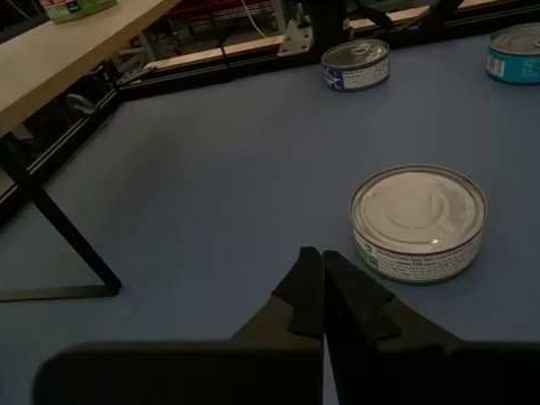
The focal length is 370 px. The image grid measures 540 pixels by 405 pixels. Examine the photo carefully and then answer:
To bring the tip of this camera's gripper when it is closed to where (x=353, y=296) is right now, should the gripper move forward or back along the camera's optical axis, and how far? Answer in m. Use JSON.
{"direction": "back", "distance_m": 0.034}

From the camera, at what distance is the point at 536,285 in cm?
20.2

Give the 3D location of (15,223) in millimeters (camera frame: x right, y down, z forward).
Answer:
(-279, 23, 417)

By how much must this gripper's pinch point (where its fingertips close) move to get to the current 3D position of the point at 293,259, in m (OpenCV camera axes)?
(0.000, 0.022, 0.161)

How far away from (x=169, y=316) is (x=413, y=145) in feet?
0.840

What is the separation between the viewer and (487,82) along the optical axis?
382 millimetres

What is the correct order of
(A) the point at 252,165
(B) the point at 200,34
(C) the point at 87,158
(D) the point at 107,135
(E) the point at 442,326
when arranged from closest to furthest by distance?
(E) the point at 442,326
(A) the point at 252,165
(C) the point at 87,158
(D) the point at 107,135
(B) the point at 200,34

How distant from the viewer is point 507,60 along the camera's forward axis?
1.173 feet

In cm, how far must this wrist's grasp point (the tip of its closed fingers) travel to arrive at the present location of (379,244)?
11.9

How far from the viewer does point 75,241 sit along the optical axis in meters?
0.261

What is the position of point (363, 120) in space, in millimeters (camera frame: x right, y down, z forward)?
(102, -88, 388)

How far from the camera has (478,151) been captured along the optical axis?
0.303m

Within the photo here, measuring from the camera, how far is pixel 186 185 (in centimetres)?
38.4

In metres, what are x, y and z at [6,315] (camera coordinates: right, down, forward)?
(-0.214, 0.092, 0.307)

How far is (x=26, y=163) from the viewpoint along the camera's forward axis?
1.575 feet

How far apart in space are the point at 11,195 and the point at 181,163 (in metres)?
0.200

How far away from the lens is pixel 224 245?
0.984 ft

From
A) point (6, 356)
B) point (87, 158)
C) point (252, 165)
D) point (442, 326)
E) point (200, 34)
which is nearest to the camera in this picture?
point (442, 326)

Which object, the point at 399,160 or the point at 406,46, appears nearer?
the point at 399,160

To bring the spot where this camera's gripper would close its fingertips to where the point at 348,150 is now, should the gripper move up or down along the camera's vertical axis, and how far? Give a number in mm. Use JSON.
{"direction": "up", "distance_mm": 72}

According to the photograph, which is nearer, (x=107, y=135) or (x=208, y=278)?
(x=208, y=278)

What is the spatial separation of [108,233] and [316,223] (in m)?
0.202

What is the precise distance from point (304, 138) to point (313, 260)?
310mm

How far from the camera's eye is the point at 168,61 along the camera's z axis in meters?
0.695

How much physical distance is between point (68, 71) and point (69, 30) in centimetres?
16.6

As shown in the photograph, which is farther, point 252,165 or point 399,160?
point 252,165

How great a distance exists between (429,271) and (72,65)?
0.285 metres
